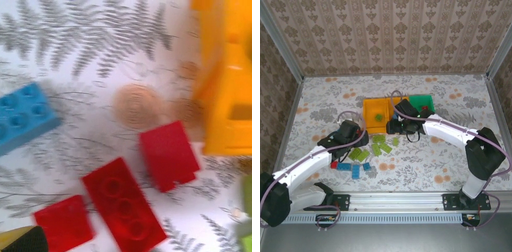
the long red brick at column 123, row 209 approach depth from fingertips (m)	0.06
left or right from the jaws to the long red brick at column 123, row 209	left
